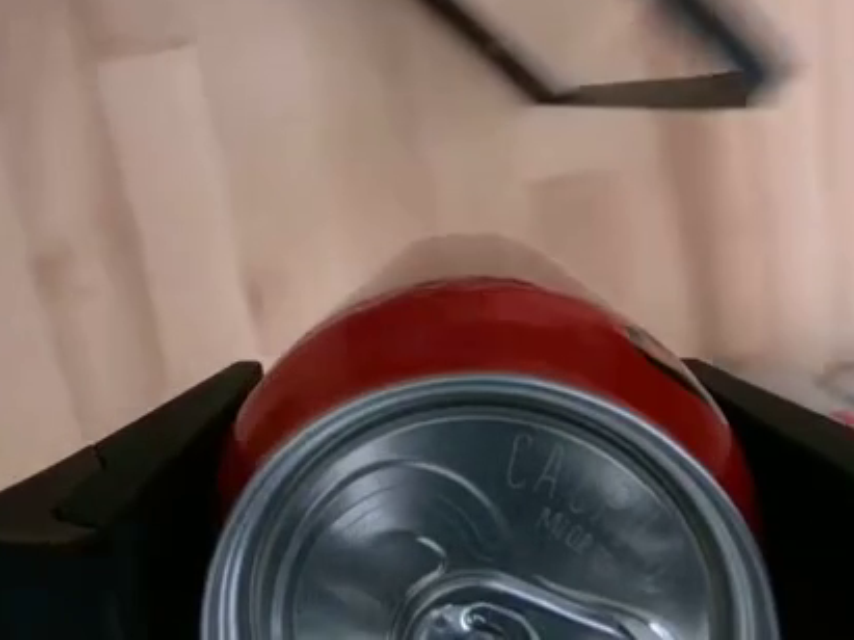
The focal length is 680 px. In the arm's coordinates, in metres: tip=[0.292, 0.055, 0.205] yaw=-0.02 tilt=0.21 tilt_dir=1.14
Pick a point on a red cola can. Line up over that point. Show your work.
Red cola can: pixel (485, 481)
Going straight down, the gripper lands at: (475, 385)
Offset right in the image ≈ -0.006 m
Offset up in the image ≈ 0.003 m
Image right, in the arm's axes = (cos(yaw), sin(yaw)) = (cos(-0.02), sin(-0.02)) = (1.000, -0.020)
Image up, in the arm's axes = (-sin(yaw), cos(yaw)) = (0.020, 1.000)
Move = offset right · image right + offset up · image up = -0.006 · (1.000, -0.020) + 0.003 · (0.020, 1.000) = (-0.006, 0.003) m
New position = tip + move = (0.292, 0.055) + (-0.006, 0.003) = (0.286, 0.058) m
Distance to move = √((-0.006)² + 0.003²) = 0.007 m
Lined up before moving (within 0.02 m)? 0.007 < 0.02, so yes
